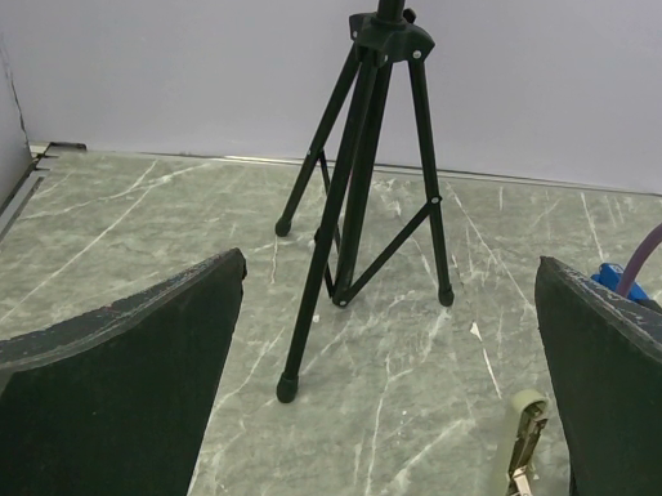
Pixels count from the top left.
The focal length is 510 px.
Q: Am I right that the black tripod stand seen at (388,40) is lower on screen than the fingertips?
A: No.
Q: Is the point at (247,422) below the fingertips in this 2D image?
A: Yes.
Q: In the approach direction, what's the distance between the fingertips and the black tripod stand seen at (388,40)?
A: Looks like 23.8 centimeters.
